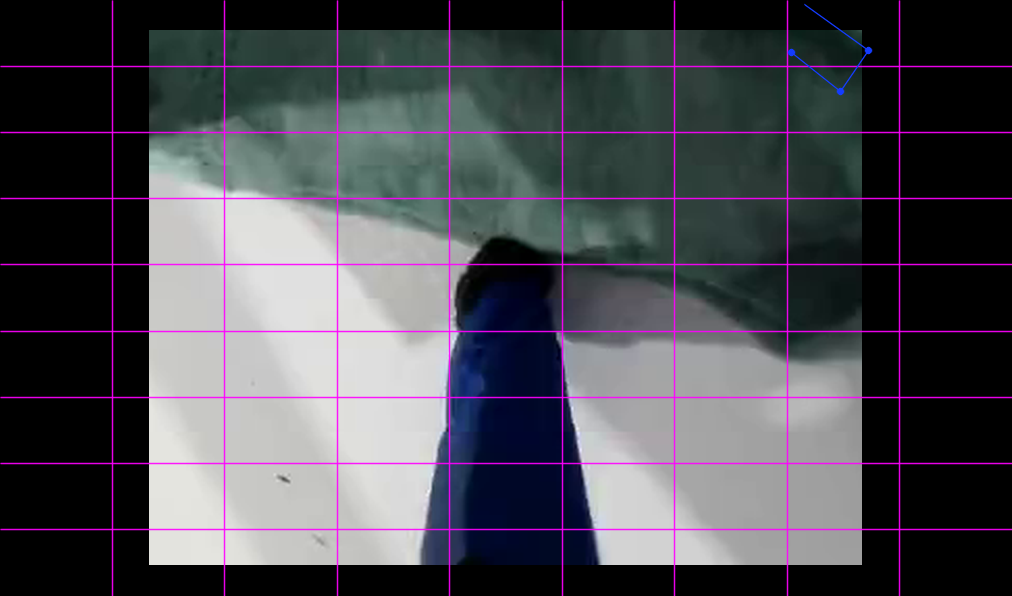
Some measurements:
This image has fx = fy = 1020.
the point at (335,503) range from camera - 23 cm.
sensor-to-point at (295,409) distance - 22 cm.
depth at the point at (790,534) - 18 cm.
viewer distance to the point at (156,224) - 21 cm.
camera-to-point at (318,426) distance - 22 cm.
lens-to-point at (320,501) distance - 23 cm.
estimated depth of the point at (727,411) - 17 cm.
